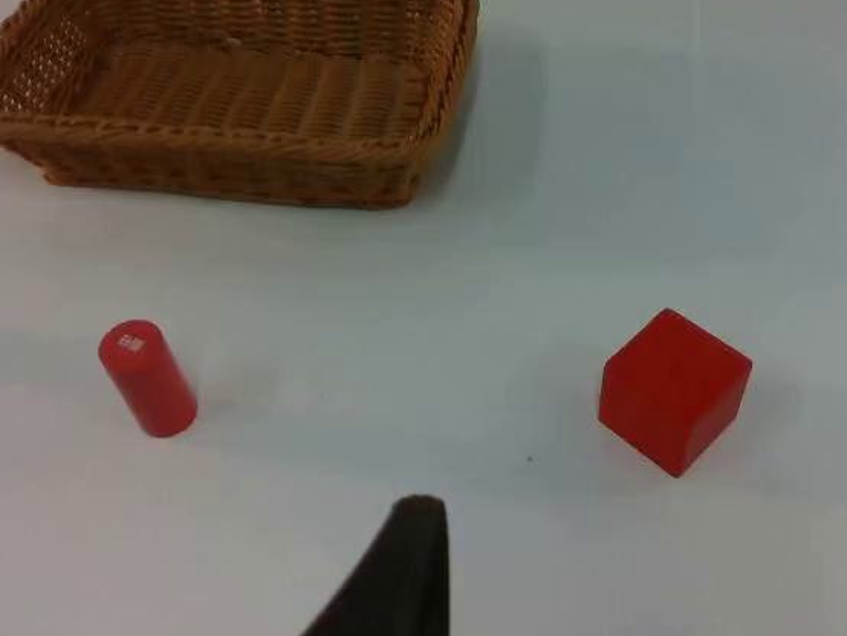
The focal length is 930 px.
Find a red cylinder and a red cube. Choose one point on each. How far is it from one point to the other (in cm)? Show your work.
Red cylinder: pixel (147, 376), depth ≈ 43.3 cm
Red cube: pixel (673, 392), depth ≈ 41.6 cm
Gap across the image ≈ 24.0 cm
Depth gap = 43.3 - 41.6 = 1.7 cm
Distance = √(gap across the image² + depth gap²) = √(24.0² + 1.7²) = 24.1 cm
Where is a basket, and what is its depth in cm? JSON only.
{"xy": [237, 77], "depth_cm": 66.2}
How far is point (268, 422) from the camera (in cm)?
47.4
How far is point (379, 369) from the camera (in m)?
0.493
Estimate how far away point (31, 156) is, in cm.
56.0
